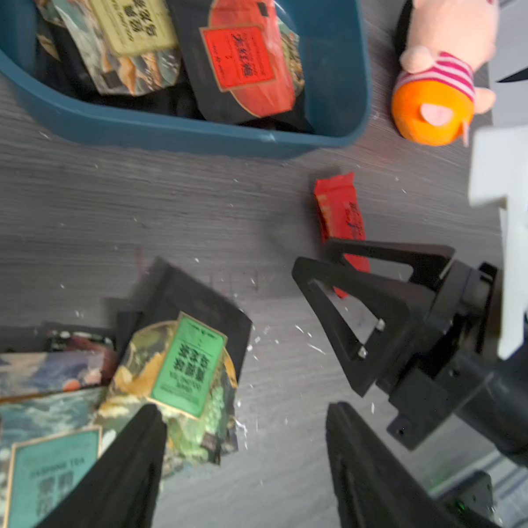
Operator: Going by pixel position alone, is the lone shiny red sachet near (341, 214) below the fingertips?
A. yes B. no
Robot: B.
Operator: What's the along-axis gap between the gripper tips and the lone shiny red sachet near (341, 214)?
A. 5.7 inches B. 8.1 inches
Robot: B.
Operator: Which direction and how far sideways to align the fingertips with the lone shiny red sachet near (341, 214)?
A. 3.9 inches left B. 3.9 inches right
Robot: B.
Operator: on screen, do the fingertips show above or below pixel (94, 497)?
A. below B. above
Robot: B.
